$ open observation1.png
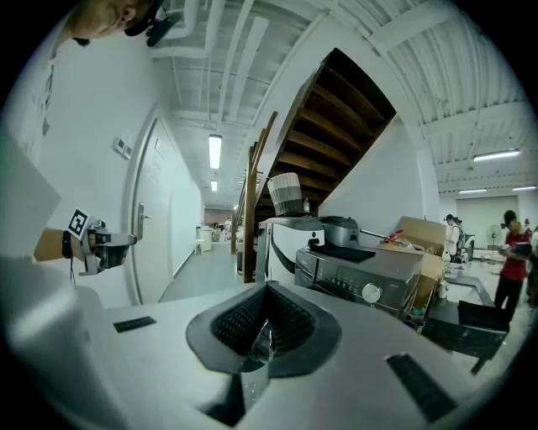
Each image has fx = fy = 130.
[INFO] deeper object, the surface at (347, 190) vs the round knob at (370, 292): the surface at (347, 190)
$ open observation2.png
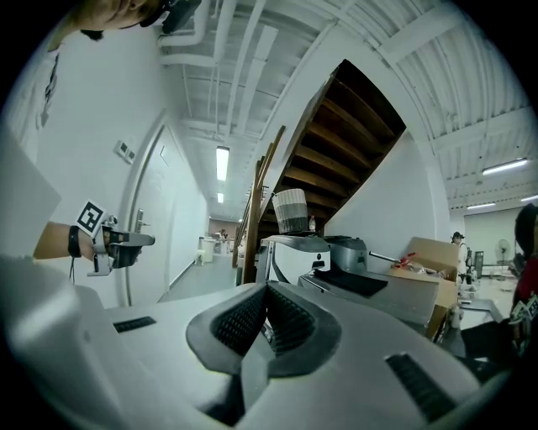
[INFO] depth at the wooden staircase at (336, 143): 3.9 ft
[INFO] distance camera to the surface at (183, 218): 7.0 ft
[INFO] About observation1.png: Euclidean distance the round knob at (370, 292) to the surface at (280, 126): 5.6 ft
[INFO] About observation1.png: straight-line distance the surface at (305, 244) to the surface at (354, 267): 2.1 ft
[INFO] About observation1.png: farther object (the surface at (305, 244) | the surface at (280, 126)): the surface at (280, 126)
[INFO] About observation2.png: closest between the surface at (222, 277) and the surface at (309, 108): the surface at (309, 108)
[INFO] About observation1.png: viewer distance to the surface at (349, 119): 3.7 ft
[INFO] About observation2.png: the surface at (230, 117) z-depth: 3.8 ft
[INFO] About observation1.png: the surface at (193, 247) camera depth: 11.0 ft
